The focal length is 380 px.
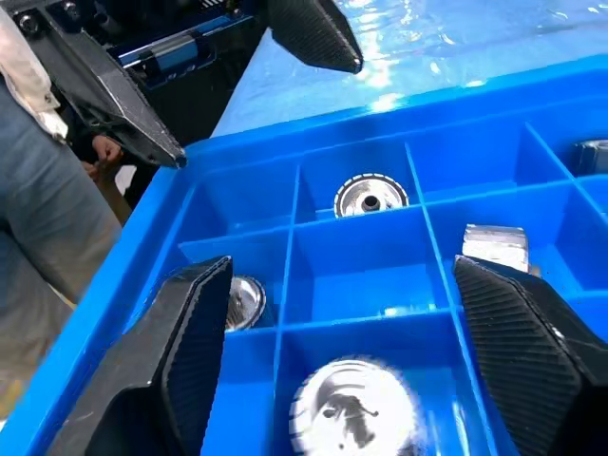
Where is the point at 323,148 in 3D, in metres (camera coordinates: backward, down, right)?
(-0.200, -0.043, 0.014)

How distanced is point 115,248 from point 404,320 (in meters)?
0.121

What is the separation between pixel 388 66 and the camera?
15.62 inches

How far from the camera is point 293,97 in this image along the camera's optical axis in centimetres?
41.0

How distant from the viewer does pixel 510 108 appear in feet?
0.589

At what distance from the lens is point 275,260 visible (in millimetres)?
184

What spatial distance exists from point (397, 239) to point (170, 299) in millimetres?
124

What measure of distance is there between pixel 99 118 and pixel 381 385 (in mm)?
120

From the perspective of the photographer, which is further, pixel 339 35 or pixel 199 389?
pixel 339 35

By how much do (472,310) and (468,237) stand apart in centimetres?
7.6

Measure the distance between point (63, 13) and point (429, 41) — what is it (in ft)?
1.304

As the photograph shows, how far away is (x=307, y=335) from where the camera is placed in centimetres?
13.8

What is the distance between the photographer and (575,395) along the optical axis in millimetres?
59

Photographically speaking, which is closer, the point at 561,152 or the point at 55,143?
the point at 561,152

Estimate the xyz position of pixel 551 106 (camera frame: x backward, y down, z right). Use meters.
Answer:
(-0.177, -0.058, 0.122)

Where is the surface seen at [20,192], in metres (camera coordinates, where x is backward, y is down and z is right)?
(-0.615, -0.060, -0.458)

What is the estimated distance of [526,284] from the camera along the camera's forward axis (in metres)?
0.076

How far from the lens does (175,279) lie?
0.081 meters

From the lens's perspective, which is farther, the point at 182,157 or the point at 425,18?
the point at 425,18

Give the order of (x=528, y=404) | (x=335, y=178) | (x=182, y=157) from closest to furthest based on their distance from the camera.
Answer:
(x=528, y=404) < (x=182, y=157) < (x=335, y=178)

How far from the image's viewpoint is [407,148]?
0.193m

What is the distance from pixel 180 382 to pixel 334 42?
0.372ft

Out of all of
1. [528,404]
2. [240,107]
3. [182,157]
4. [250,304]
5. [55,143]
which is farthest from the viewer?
[55,143]
